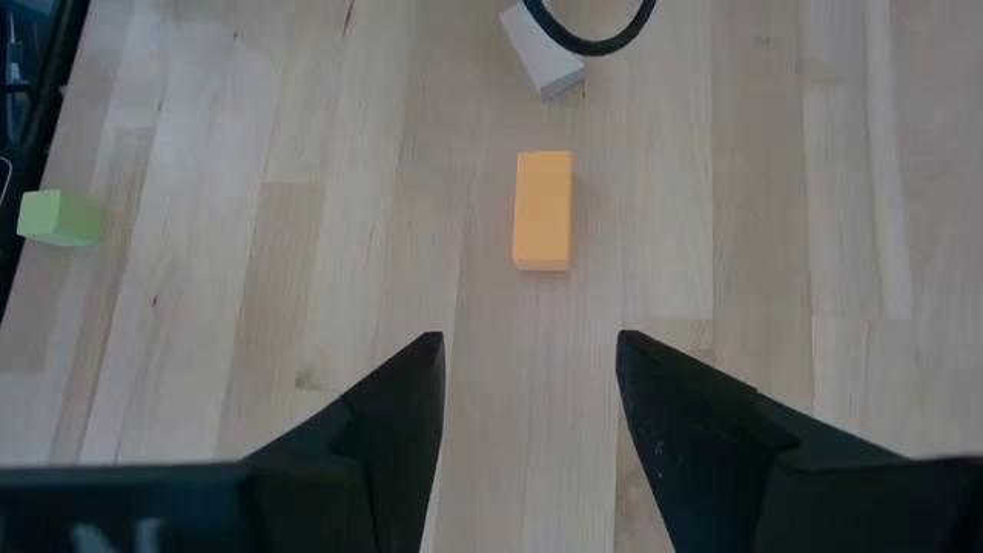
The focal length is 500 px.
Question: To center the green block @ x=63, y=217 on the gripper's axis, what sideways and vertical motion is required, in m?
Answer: left by 0.293; down by 0.023

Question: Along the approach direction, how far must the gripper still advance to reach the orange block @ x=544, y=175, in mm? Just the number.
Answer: 170

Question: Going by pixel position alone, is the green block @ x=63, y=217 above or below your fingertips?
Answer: above

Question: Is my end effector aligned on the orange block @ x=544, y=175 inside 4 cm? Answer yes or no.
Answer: yes

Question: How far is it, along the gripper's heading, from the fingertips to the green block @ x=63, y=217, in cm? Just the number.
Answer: 22.0

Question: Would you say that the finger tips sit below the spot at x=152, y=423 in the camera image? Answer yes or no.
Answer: no

